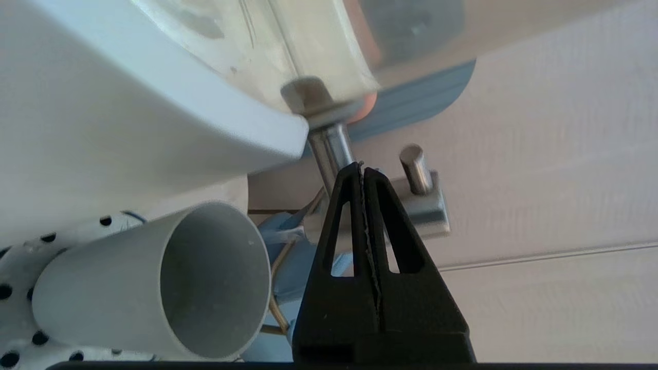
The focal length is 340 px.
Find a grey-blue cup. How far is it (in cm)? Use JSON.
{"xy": [154, 288], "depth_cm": 13.6}
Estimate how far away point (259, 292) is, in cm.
19.7
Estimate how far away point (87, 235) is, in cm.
22.9
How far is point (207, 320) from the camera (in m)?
0.19
